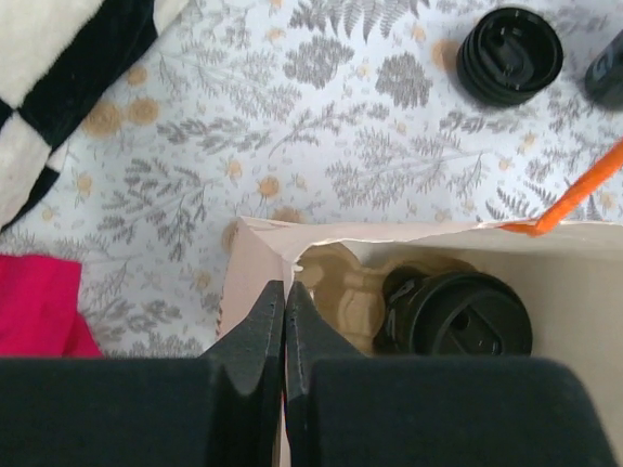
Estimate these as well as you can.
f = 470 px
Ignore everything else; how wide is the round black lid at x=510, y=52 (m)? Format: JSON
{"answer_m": 0.096}
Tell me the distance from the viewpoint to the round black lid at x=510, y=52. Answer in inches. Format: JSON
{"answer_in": 17.8}
